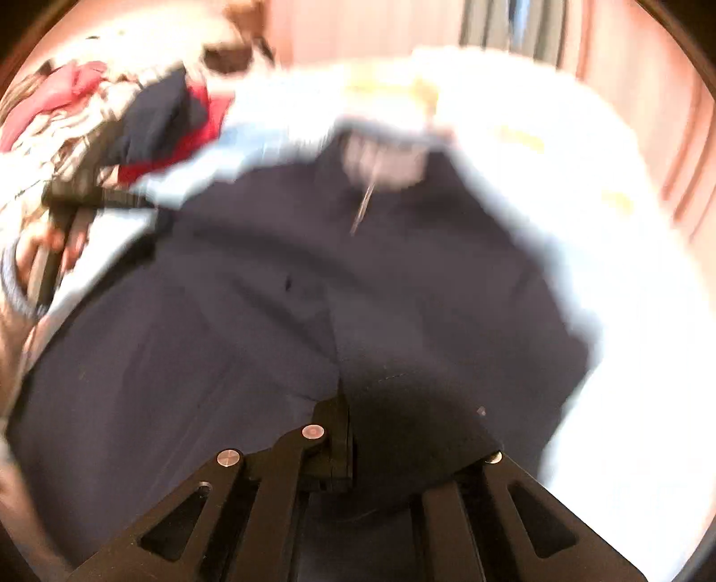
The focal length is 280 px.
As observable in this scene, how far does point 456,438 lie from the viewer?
74mm

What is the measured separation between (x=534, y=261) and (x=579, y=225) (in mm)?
97

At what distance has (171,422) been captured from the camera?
17.3 centimetres

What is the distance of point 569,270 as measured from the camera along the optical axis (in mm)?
280

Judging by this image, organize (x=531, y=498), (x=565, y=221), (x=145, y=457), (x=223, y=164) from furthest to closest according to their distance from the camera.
(x=223, y=164) > (x=565, y=221) > (x=145, y=457) > (x=531, y=498)

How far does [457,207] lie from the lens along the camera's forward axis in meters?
0.299

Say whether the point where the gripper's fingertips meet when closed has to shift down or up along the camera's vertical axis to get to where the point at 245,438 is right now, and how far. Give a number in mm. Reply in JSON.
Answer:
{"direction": "down", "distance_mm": 61}

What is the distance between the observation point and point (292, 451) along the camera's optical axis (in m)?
0.070

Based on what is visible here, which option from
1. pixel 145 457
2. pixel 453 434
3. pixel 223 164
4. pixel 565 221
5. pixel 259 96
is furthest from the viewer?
pixel 259 96

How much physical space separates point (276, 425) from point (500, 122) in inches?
21.86

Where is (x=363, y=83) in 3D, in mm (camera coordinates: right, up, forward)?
(15, 527, 490)

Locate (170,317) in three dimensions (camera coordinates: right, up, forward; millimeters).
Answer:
(-188, -11, 231)

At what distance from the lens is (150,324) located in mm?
224

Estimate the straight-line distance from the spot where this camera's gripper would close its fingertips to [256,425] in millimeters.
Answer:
105

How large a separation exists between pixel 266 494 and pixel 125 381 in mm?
242

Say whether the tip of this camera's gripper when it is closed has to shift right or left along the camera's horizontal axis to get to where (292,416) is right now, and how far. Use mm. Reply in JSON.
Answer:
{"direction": "left", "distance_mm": 49}

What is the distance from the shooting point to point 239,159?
45.3 centimetres

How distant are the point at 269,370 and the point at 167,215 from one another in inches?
11.63

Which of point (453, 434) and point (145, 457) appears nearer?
point (453, 434)

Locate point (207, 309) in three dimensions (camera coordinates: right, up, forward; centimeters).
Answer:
(-14.6, -0.2, 24.0)

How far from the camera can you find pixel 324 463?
0.070m

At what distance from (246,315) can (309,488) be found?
0.200 m

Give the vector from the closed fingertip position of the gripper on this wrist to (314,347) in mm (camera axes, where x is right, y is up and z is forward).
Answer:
(-36, 3, 93)

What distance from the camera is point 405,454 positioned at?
72mm

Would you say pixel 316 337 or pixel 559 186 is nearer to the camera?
pixel 316 337

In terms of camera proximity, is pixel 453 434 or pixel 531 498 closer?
pixel 531 498

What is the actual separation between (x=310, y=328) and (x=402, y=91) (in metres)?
0.517
